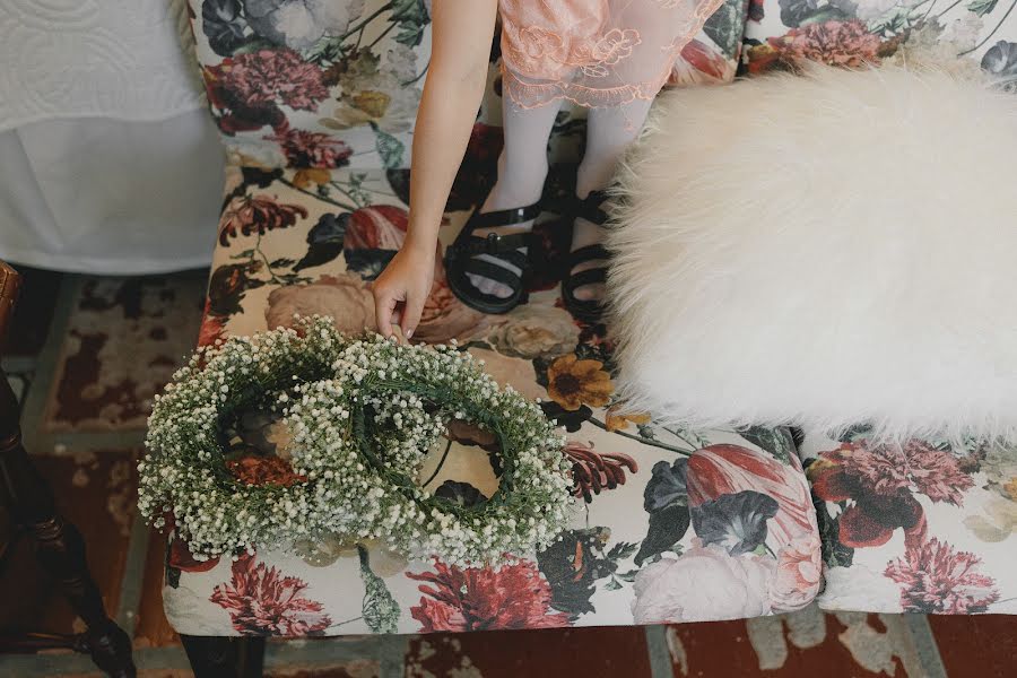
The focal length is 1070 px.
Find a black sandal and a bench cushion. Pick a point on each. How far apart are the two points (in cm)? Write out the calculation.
Black sandal: at (585, 257), depth ≈ 99.5 cm
Bench cushion: at (611, 547), depth ≈ 84.5 cm
Gap in the image plane ≈ 24.0 cm
Depth gap = 99.5 - 84.5 = 15.0 cm
Straight-line distance = √(gap in the image plane² + depth gap²) = √(24.0² + 15.0²) = 28.3 cm
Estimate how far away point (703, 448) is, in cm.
88.5
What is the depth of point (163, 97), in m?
1.06
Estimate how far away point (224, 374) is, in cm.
84.2
